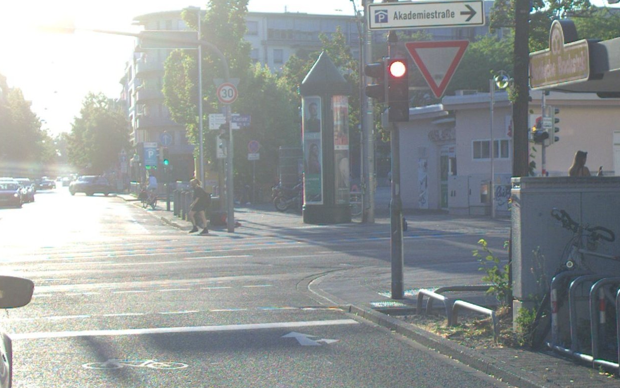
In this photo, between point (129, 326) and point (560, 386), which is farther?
point (129, 326)

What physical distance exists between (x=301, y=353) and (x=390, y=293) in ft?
24.9

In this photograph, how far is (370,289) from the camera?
24313 mm

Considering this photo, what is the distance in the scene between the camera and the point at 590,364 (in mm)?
13798

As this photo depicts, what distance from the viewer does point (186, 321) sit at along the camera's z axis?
1918cm

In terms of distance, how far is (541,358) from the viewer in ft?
47.2

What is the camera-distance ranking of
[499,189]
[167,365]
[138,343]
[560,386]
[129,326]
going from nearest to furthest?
[560,386] → [167,365] → [138,343] → [129,326] → [499,189]

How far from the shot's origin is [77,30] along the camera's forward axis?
4789 cm

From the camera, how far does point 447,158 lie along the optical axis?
2652 inches

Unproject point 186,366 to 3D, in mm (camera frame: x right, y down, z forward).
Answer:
(-1053, 1453, 14671)

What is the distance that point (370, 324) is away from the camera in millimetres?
19029

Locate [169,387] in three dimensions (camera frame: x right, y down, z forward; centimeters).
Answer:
(-107, 146, 1309)

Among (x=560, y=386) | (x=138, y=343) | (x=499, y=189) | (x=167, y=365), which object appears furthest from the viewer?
(x=499, y=189)

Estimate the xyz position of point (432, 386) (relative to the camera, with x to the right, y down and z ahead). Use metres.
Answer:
(0.94, 1.47, 13.24)

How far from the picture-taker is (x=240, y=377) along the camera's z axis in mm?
13817

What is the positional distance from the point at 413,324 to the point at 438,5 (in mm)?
5349

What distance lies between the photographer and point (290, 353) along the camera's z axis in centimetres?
1576

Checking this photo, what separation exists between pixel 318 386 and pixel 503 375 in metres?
1.64

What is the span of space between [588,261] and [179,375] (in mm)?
3702

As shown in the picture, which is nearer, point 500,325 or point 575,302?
point 575,302

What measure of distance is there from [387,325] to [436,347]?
2.29 metres

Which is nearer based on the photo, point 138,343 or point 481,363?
point 481,363

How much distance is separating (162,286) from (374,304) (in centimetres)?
532
